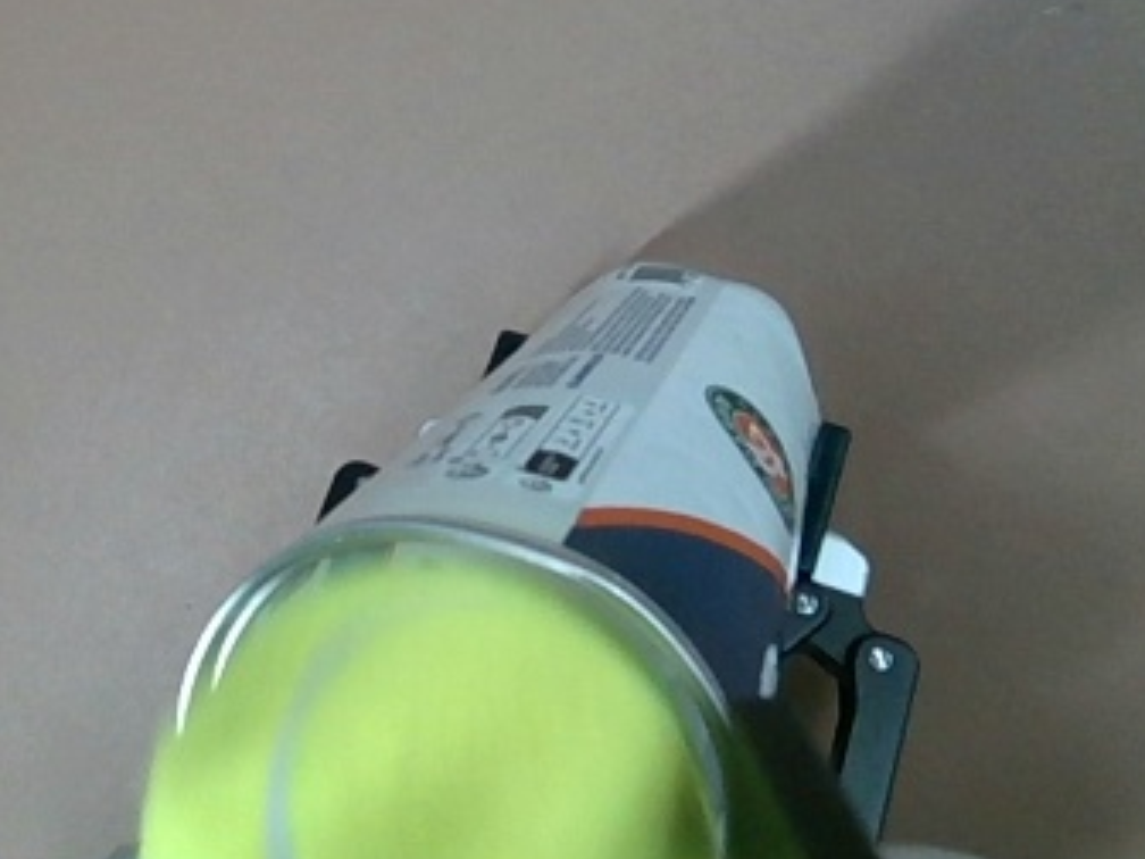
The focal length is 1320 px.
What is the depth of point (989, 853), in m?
0.350
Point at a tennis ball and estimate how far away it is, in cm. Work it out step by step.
Position in the image: (434, 823)
Edge pixels: (144, 809), (710, 809)
Size in the image = 710 - 144 = 566 px
Physical size ≈ 6.3 cm
Depth = focal length · physical size / size in the image = 1320 · 6.3 / 566 = 14.7 cm
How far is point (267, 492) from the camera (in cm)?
40.3
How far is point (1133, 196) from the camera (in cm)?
31.6
